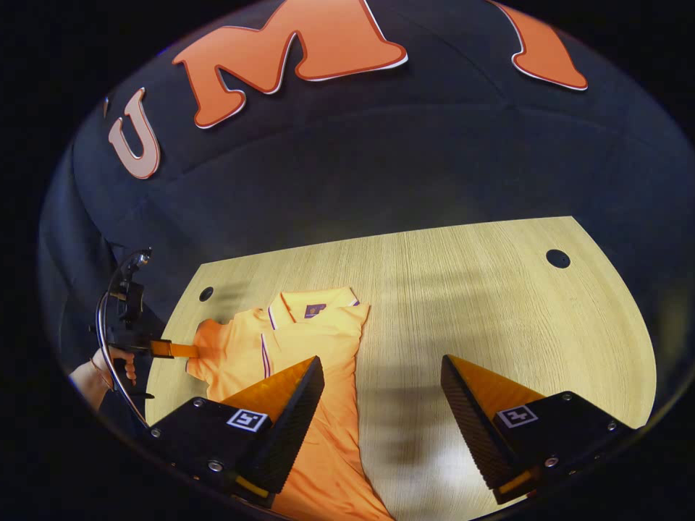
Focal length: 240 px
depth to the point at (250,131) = 32.0 cm
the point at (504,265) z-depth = 36.0 cm
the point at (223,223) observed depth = 53.5 cm
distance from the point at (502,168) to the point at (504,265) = 20.5 cm
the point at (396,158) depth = 35.3 cm
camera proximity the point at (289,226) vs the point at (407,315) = the point at (407,315)
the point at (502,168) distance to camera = 32.3 cm
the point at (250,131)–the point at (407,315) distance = 44.5 cm
